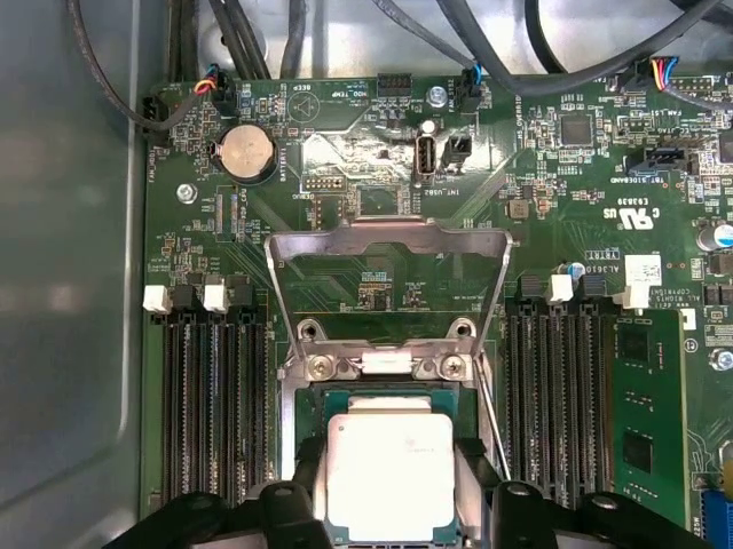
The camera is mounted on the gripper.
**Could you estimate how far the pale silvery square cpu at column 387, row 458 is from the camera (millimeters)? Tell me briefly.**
Maybe 154 millimetres.

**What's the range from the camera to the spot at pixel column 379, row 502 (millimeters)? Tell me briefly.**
Close to 154 millimetres.

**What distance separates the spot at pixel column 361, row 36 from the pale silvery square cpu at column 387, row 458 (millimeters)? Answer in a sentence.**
It's about 166 millimetres.

